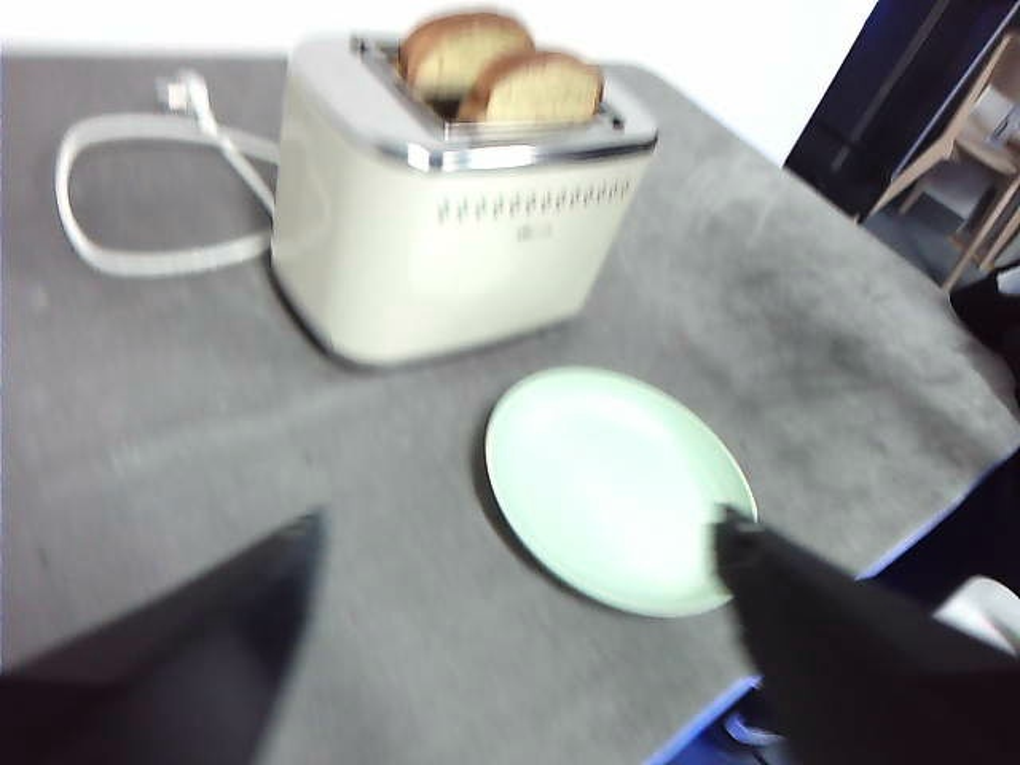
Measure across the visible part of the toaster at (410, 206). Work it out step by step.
Physical size ≈ 24.6 cm
Edges: (278, 186), (612, 238)
Size in pixels = sqrt((612 - 278)^2 + (238 - 186)^2) = 338 px
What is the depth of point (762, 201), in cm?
94.8
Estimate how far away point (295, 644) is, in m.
0.115
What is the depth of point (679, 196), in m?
0.886
